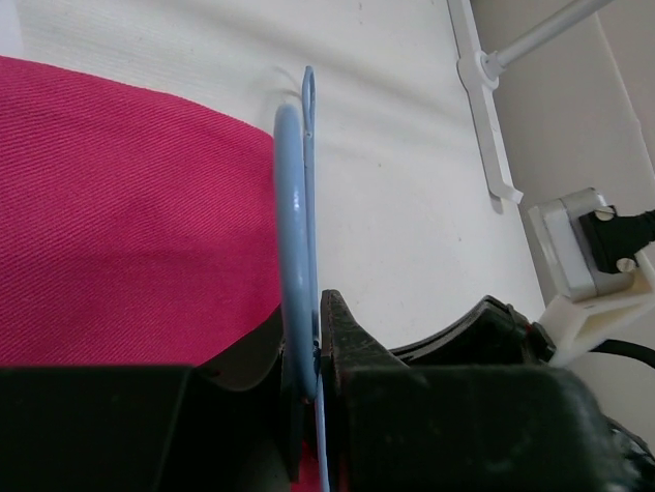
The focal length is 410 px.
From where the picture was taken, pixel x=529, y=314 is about 18.7 inches away.
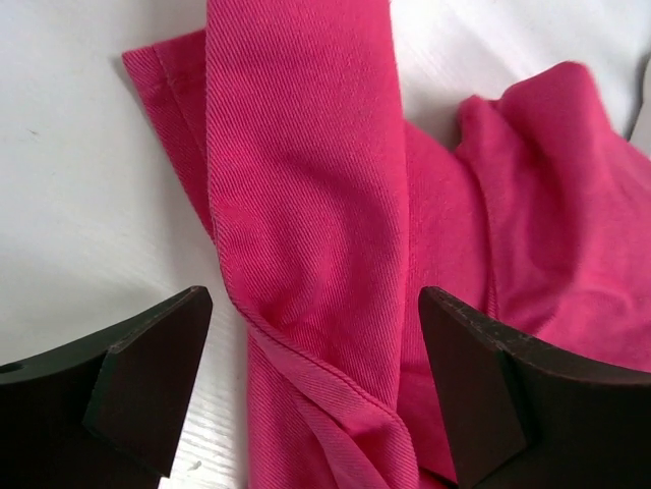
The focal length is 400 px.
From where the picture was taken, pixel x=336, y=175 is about 6.4 inches away.
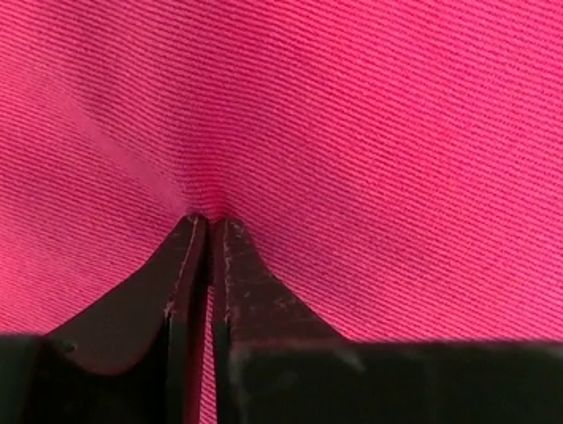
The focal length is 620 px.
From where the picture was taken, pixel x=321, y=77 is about 5.1 inches away.
